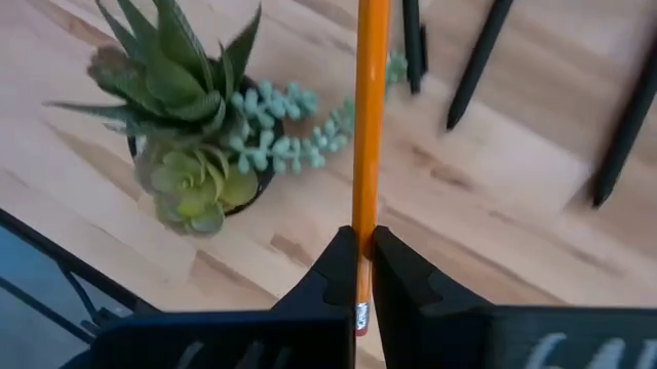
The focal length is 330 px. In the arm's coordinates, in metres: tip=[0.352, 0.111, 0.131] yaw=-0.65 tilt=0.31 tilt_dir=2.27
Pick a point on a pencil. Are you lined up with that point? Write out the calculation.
Pencil: pixel (491, 36)
Where the gripper would land: (407, 158)
Offset right in the picture: about 0.044 m
Offset up in the picture: about 0.077 m
Picture right, in the arm's axes = (cos(yaw), sin(yaw)) = (cos(-0.65), sin(-0.65)) = (0.796, -0.605)
Picture up, in the arm's axes = (-sin(yaw), cos(yaw)) = (0.605, 0.796)
Move = offset right * picture right + offset up * picture up = 0.044 * (0.796, -0.605) + 0.077 * (0.605, 0.796) = (0.082, 0.035) m
Target = tip + move = (0.352, 0.111) + (0.082, 0.035) = (0.434, 0.146) m
Length of the move = sqrt(0.082^2 + 0.035^2) = 0.089 m
Lined up (within 0.02 m)? 0.089 >= 0.02, so no
